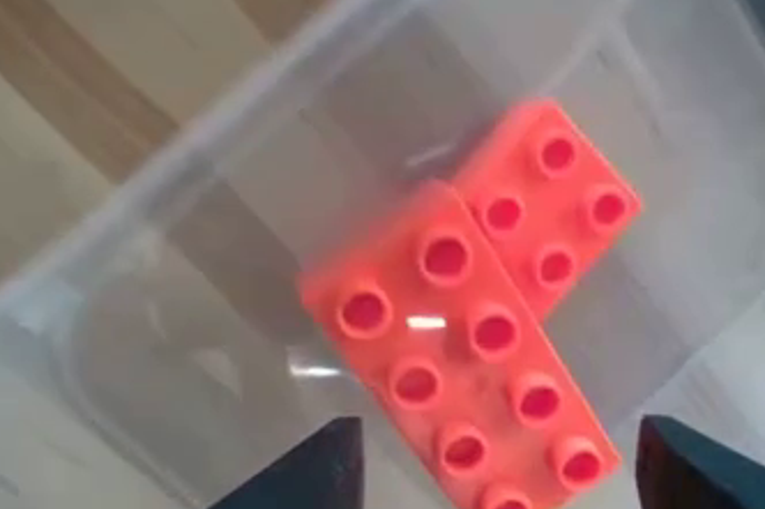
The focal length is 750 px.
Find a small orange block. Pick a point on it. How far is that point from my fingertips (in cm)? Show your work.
Where the fingertips would meet: at (510, 447), depth ≈ 10.9 cm
Small orange block: at (420, 309), depth ≈ 12.9 cm
Ahead = object depth - fingertip depth = 12.9 - 10.9 = 2.0 cm
Right of the fingertips ≈ -1.4 cm
Down from the fingertips ≈ -2.0 cm
Straight-line distance = √(ahead² + right² + down²) = √(2.0² + (-1.4)² + (-2.0)²) = 3.2 cm
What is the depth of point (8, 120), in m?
0.148
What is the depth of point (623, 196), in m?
0.152
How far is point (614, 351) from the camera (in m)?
0.196
